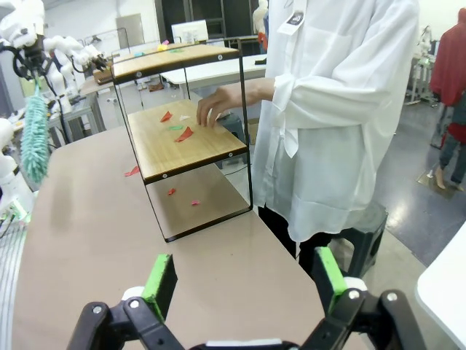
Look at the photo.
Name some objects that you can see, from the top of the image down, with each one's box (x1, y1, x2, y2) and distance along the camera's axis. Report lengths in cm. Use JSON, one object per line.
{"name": "white table", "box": [161, 54, 266, 98], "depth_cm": 183.3}
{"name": "white table", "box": [79, 77, 114, 96], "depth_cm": 221.0}
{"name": "dark plastic stool", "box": [216, 113, 247, 169], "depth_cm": 232.2}
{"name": "red paper scrap", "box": [175, 127, 194, 142], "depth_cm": 56.8}
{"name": "white table", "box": [12, 128, 323, 350], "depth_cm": 56.2}
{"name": "dark plastic stool", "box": [339, 202, 388, 278], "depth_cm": 104.6}

